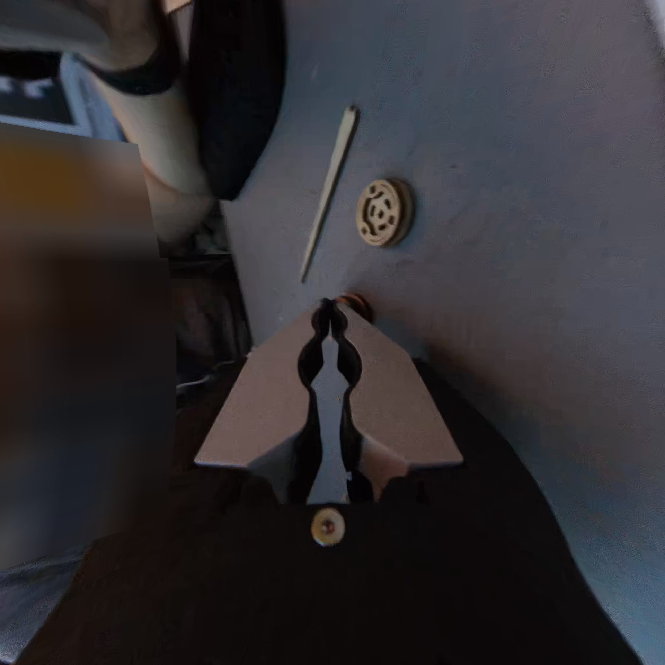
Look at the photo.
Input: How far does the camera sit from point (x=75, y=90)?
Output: 528 mm
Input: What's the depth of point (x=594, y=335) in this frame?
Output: 76 mm
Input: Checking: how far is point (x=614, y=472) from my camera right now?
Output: 77 mm
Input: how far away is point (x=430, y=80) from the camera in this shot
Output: 101 mm
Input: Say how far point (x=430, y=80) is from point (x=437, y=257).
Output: 63 mm
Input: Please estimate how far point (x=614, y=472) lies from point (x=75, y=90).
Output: 877 mm
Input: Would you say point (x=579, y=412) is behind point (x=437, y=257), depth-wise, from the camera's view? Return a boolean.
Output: false
